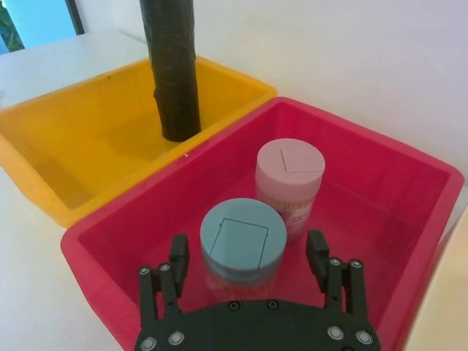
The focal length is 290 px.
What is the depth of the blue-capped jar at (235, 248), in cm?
16.3
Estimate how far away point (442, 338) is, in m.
0.20
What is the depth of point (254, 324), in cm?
10.3
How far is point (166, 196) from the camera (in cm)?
22.8
